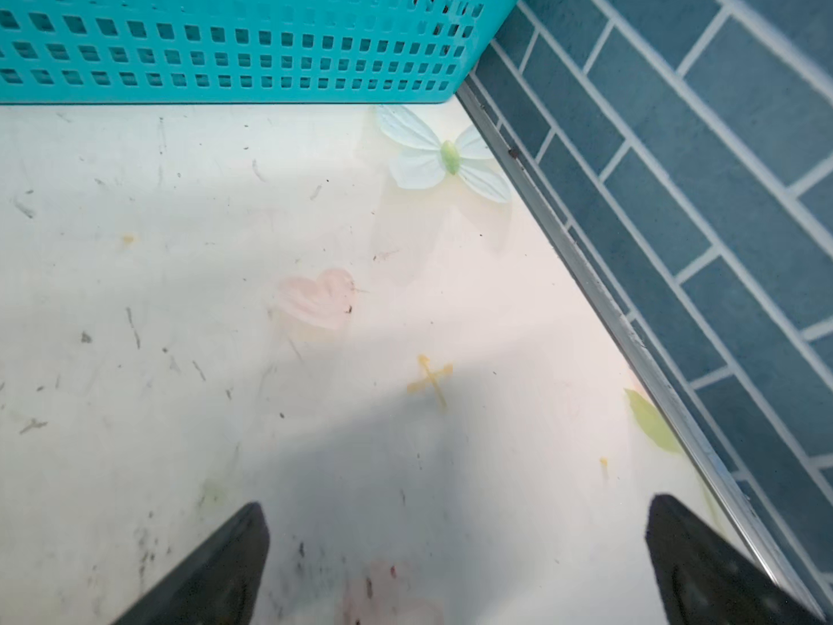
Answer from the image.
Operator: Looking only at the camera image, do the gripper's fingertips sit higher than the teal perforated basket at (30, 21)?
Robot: no
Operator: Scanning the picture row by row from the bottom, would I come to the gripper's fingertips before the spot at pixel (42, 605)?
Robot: no
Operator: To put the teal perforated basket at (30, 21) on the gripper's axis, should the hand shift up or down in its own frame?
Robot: up
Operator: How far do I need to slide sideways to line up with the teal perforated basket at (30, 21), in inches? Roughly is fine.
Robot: left 7 in
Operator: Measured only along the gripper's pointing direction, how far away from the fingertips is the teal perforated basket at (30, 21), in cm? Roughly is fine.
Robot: 12 cm
